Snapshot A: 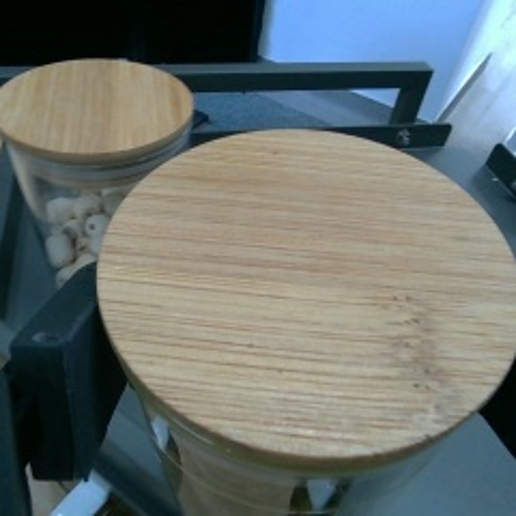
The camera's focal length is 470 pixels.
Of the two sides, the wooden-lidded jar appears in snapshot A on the left.
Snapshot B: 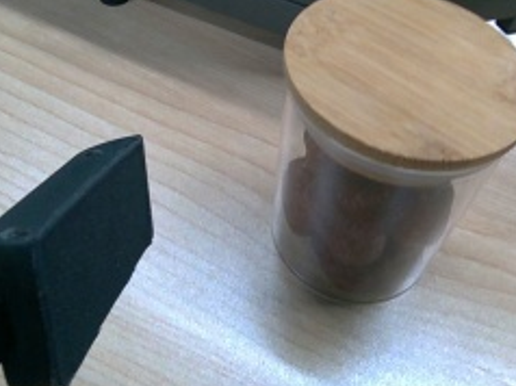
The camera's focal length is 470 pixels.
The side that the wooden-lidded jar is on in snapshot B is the right.
